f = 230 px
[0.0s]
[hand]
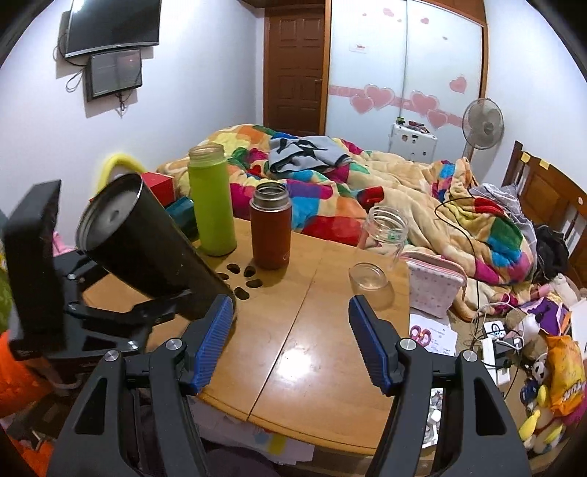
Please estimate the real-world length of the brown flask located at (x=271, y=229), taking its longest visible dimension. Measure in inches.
5.4
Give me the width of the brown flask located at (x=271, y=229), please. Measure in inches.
2.3
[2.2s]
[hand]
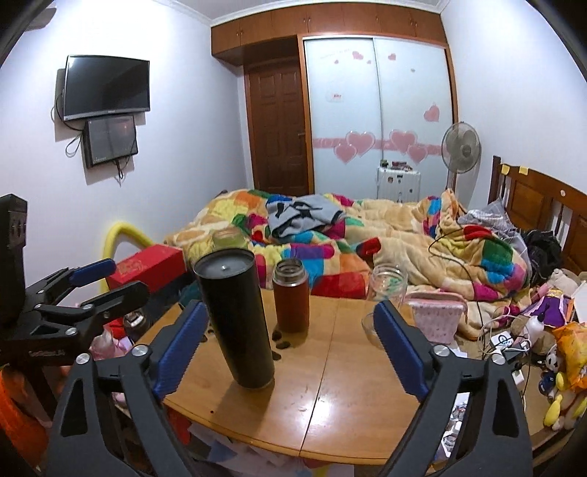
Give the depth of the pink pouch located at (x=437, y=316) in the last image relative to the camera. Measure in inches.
18.6
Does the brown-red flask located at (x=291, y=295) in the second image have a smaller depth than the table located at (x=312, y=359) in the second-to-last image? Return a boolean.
False
